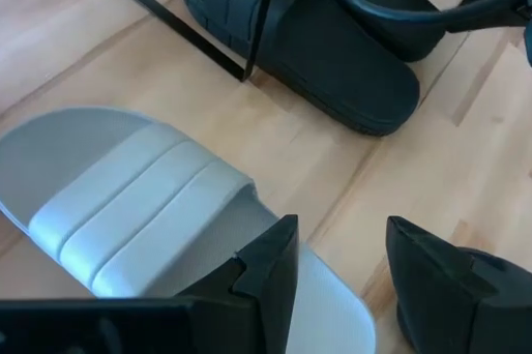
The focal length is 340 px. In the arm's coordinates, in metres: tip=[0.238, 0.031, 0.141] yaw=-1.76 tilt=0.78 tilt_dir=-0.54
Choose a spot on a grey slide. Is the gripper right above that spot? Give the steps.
Grey slide: at (124, 205)
Spot straight below the gripper: (261, 267)
Gap right in the image ≈ -0.085 m
Gap up in the image ≈ 0.025 m
Image right, in the arm's axes = (cos(yaw), sin(yaw)) = (cos(-1.76), sin(-1.76)) = (-0.188, -0.982)
Image up, in the arm's axes = (-sin(yaw), cos(yaw)) = (0.982, -0.188)
Move = gap right × image right + gap up × image up = -0.085 × (-0.188, -0.982) + 0.025 × (0.982, -0.188) = (0.041, 0.079) m
Goal = tip + move = (0.238, 0.031) + (0.041, 0.079) = (0.279, 0.110) m
Distance to move = √(0.041² + 0.079²) = 0.089 m
Lined up (within 0.02 m)? 0.089 ≥ 0.02, so no
